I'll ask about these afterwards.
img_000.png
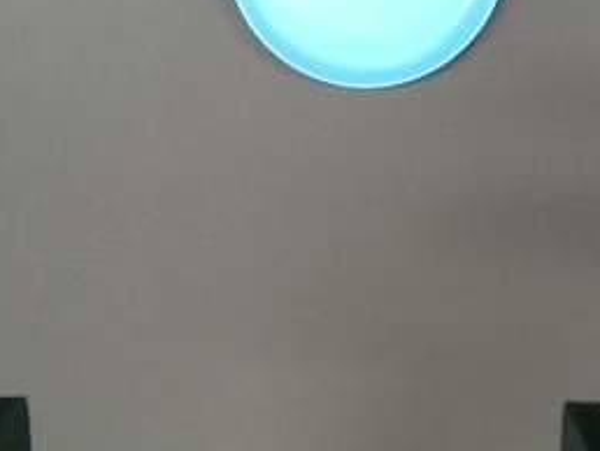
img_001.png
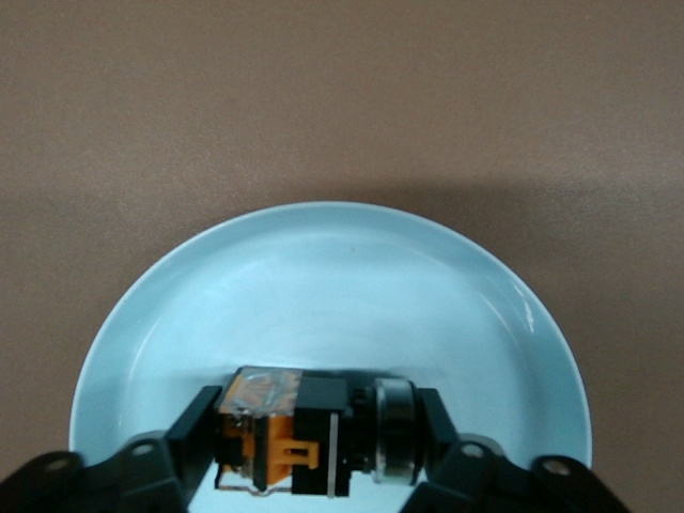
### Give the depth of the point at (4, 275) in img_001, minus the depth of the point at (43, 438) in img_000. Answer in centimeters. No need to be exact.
-56 cm

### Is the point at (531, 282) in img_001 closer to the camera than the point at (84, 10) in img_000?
Yes

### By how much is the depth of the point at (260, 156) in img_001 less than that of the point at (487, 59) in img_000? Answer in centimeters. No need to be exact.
45 cm

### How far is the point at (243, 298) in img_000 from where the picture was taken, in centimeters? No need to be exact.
67 cm

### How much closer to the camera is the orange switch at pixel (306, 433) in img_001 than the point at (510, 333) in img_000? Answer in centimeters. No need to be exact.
53 cm

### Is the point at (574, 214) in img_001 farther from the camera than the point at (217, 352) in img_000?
No

